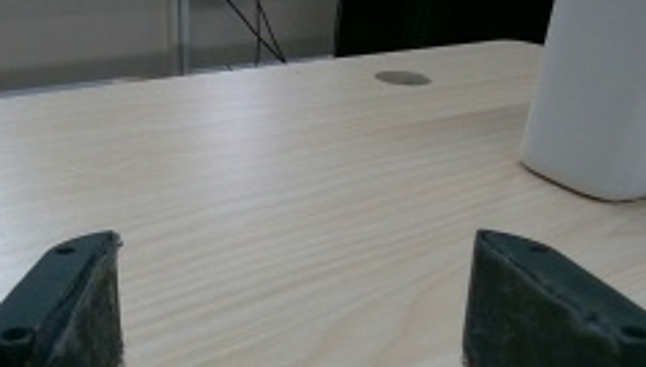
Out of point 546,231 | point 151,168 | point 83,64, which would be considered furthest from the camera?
point 83,64

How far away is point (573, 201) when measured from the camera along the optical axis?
0.33 meters

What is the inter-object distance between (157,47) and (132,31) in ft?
0.29

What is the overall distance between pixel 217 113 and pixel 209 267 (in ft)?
0.64

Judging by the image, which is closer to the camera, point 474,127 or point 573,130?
point 573,130

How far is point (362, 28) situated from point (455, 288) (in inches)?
55.95

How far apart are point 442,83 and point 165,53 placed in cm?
127.6

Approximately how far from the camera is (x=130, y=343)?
0.19m

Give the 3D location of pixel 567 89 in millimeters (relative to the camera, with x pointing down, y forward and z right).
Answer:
(-47, 325, 123)

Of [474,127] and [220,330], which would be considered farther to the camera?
[474,127]

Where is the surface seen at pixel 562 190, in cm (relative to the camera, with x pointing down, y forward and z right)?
(0.5, 33.9, 12.7)

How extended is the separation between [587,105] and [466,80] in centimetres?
23.4

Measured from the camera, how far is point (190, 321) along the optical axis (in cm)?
20.4

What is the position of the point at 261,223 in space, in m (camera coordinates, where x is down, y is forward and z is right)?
(0.019, 0.276, -0.029)

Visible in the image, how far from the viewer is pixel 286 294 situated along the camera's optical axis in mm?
225

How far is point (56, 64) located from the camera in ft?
4.80

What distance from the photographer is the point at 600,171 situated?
1.053ft

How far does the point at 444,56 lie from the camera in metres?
0.64

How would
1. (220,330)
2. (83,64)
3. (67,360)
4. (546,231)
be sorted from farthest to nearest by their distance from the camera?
(83,64), (546,231), (220,330), (67,360)

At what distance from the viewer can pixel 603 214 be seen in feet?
1.04

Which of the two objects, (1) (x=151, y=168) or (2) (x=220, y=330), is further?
(1) (x=151, y=168)

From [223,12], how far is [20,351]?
1742mm

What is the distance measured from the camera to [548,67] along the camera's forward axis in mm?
334
